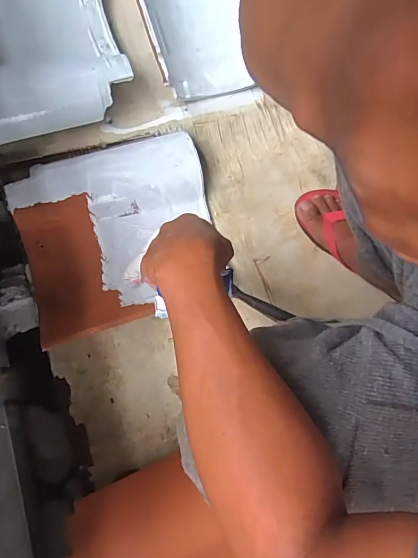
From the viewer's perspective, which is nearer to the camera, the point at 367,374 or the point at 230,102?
the point at 367,374

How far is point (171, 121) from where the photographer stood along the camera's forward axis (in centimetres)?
70.9

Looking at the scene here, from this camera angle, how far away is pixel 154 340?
65.3 cm

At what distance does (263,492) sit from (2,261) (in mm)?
598

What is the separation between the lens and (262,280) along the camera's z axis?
691mm

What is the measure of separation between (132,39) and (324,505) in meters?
0.783

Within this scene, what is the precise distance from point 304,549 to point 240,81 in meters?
0.742

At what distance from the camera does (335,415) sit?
0.320 meters

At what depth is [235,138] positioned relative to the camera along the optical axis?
747mm

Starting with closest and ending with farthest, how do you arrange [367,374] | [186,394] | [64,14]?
[186,394], [367,374], [64,14]

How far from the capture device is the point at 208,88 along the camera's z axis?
2.390ft

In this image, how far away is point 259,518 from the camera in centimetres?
24.0

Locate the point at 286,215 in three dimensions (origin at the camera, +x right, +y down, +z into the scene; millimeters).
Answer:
(143, -120, 733)

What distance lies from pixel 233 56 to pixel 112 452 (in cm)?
74.0

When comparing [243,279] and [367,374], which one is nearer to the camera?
[367,374]

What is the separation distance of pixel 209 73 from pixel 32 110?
0.341 metres

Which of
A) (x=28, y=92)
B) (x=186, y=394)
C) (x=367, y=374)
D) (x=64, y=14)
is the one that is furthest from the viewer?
(x=64, y=14)

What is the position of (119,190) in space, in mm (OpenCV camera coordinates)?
(-151, -148, 633)

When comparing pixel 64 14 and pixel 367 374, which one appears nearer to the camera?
pixel 367 374

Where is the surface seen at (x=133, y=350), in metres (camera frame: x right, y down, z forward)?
(-0.127, 0.118, 0.640)

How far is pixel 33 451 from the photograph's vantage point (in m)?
0.581

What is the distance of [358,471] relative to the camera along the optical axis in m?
0.312

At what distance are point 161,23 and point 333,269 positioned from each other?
0.548 m
